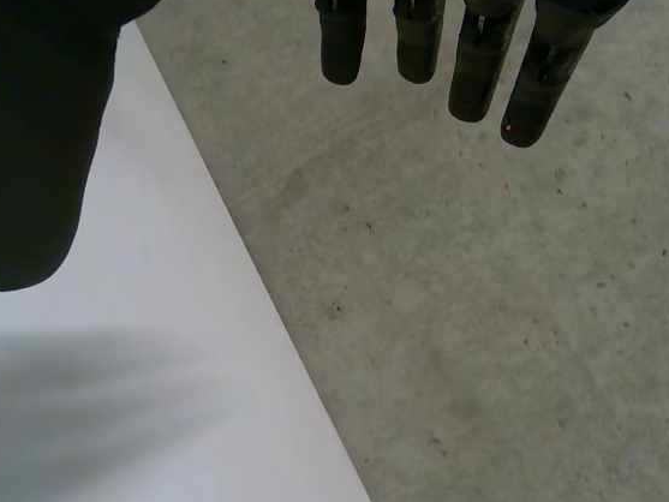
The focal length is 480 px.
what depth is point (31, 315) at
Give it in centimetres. 26.4
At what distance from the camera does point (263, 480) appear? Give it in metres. 0.388
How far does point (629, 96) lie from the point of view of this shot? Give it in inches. 22.6
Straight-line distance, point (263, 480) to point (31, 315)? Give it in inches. 9.0
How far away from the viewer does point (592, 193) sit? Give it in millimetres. 571
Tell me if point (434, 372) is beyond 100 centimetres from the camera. no
